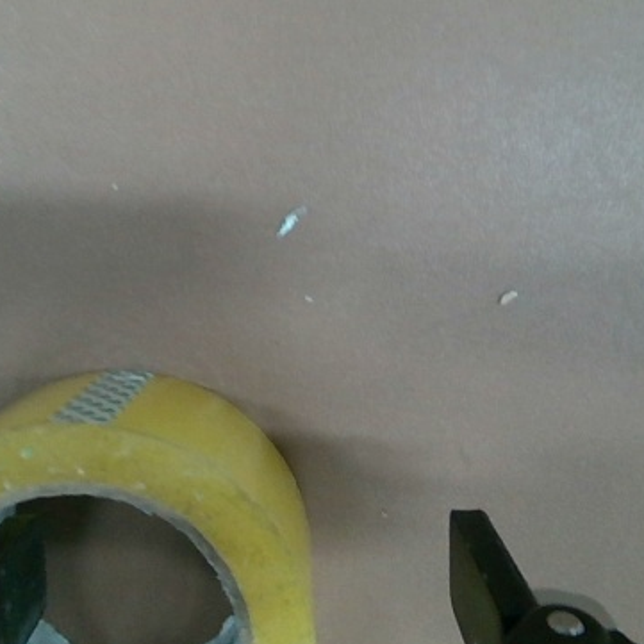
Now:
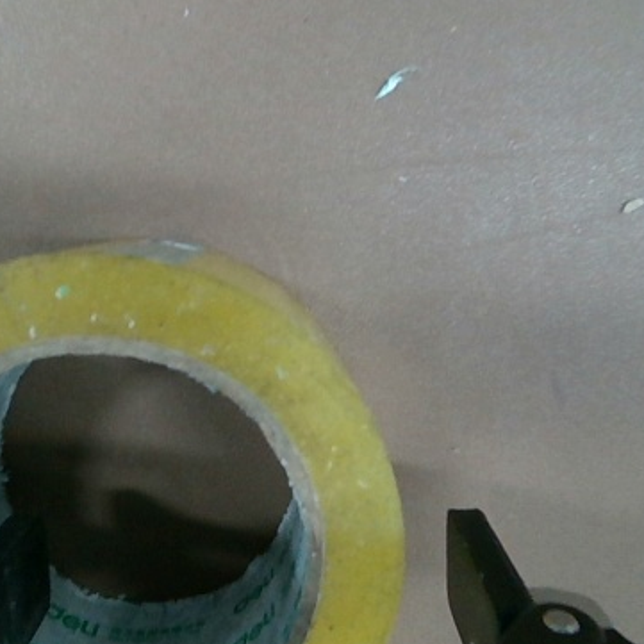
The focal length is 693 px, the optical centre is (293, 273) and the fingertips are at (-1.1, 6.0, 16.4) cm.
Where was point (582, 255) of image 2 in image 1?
[469, 342]
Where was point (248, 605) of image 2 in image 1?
out of view
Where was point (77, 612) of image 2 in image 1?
out of view
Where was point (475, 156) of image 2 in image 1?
[368, 271]
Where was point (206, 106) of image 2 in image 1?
[139, 258]
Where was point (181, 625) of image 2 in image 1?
out of view
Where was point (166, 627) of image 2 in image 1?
out of view
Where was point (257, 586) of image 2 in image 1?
out of view
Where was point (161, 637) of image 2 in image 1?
out of view
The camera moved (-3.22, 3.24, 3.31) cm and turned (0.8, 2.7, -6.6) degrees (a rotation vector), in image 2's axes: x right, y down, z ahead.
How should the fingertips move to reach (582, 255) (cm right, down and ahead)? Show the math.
Same point in image 1: (469, 342)
Lens distortion: small
Without the rotation = (469, 342) rotated by (-0.8, -2.7, 6.6) degrees = (425, 369)
Shift in x = 425 - 582 = -157 px
Pixels from centre = 425 - 293 = 132 px
Depth = (focal length × move right - pixels from centre × move ahead) / shift = (693 × (-3.22) - 132 × 3.31) / (-157) = (-2231.46 - 436.92) / (-157) = -2668.38 / (-157) = 17.0 cm
Right of the camera = (x - centre x) × depth / focal length = (582 - 293) × 17.0 / 693 = 7.1 cm
Down from the camera = (y - centre y) × depth / focal length = (255 - 273) × 17.0 / 693 = -0.4 cm
From the fingertips = (right, down, depth) - fingertips = (7.1, -0.4, 17.0) - (-1.1, 6.0, 16.4) = (8.2, -6.4, 0.6) cm
Between the fingers? no
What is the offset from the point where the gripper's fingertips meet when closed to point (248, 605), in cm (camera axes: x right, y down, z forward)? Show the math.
Same point in image 1: out of view, so can't triangulate
Estimated depth ≈ 16.0 cm
Right of the camera = (x - centre x) × depth / focal length = (248 - 293) × 16.0 / 693 = -1.0 cm
Down from the camera = (y - centre y) × depth / focal length = (605 - 273) × 16.0 / 693 = 7.7 cm
From the fingertips = (right, down, depth) - fingertips = (-1.0, 7.7, 16.0) - (-1.1, 6.0, 16.4) = (0.1, 1.7, -0.4) cm
Between the fingers? maybe
